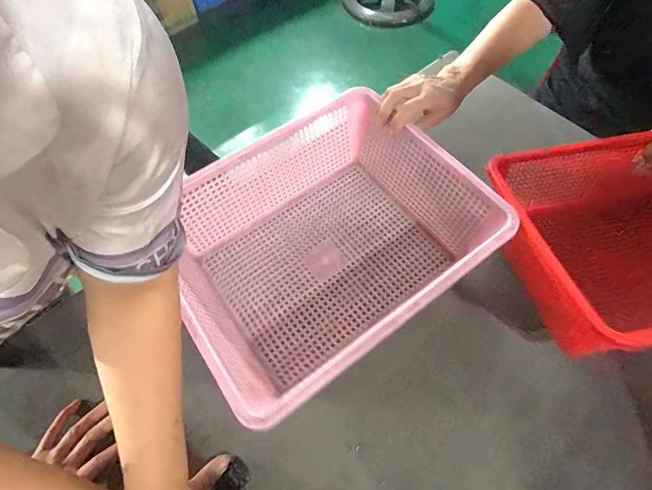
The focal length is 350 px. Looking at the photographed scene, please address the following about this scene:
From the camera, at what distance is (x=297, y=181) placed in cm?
57.1

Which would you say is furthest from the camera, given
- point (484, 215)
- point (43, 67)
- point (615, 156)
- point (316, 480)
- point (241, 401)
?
point (615, 156)

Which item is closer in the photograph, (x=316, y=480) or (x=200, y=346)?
(x=200, y=346)

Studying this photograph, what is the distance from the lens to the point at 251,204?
546 millimetres

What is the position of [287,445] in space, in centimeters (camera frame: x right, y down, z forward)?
(-4.6, 24.2, 42.6)

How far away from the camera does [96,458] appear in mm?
411

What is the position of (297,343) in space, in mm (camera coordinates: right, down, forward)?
(-38, 135, 480)

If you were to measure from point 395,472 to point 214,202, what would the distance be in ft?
1.361

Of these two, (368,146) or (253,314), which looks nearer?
(253,314)

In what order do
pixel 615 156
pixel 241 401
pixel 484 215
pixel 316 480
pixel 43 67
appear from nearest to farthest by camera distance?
pixel 43 67
pixel 241 401
pixel 316 480
pixel 484 215
pixel 615 156

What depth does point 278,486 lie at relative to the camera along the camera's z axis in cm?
40.9

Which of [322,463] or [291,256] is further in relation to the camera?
[291,256]

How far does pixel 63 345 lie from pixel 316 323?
0.347m

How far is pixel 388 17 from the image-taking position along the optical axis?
1.853 metres

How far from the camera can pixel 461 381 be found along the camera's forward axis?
0.460 m

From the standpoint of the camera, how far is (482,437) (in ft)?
1.406

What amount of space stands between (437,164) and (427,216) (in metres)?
0.094

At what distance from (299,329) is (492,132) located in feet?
2.041

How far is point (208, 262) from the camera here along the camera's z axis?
0.539 metres

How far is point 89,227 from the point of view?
0.736 ft

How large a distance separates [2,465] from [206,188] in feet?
1.086

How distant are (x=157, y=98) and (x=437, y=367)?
0.442m

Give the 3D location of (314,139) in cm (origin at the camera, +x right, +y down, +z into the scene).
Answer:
(-1.8, -16.1, 53.5)
